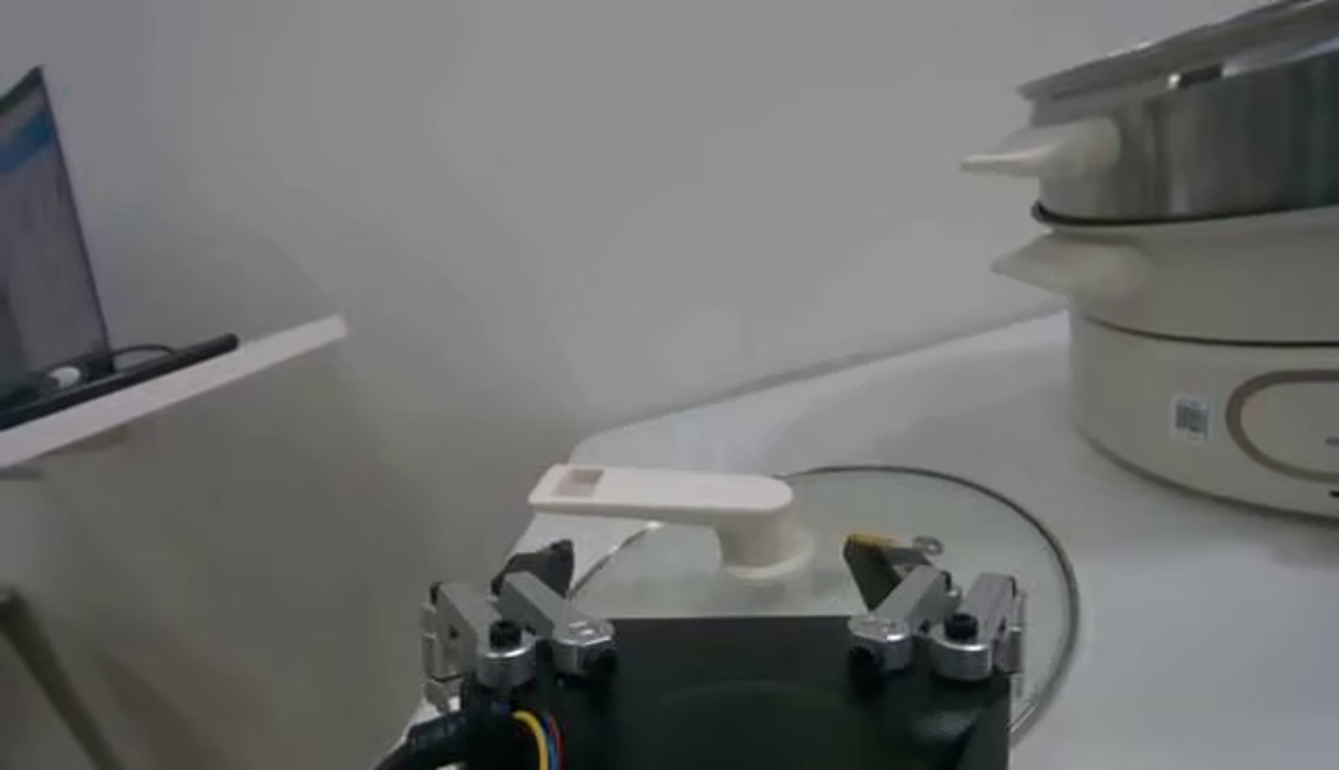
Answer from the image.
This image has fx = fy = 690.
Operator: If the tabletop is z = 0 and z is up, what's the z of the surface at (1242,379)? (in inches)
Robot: 3.1 in
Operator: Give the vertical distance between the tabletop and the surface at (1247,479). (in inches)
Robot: 1.2 in
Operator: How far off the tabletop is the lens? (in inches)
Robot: 8.9 in
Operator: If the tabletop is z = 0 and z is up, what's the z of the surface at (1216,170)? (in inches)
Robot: 6.7 in
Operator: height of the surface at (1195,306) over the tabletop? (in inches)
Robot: 4.3 in
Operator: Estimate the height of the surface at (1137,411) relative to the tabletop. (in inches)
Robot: 2.0 in
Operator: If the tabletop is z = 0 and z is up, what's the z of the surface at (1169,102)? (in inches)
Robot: 7.9 in
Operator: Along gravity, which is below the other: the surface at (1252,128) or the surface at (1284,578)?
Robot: The surface at (1284,578)
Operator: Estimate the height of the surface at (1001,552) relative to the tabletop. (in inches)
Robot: 0.0 in
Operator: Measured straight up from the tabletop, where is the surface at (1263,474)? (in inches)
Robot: 1.4 in
